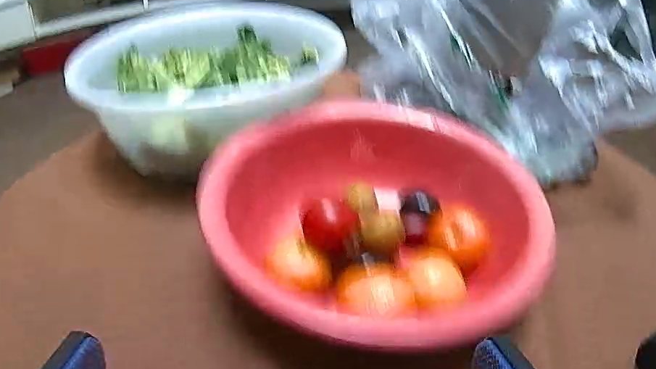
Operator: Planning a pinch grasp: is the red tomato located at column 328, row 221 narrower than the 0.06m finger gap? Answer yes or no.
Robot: yes
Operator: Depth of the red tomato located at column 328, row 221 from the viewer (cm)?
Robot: About 23.5cm from the camera.
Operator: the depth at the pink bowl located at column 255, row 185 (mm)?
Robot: Roughly 277mm.
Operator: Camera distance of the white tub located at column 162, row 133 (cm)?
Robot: Its depth is about 29.3cm.
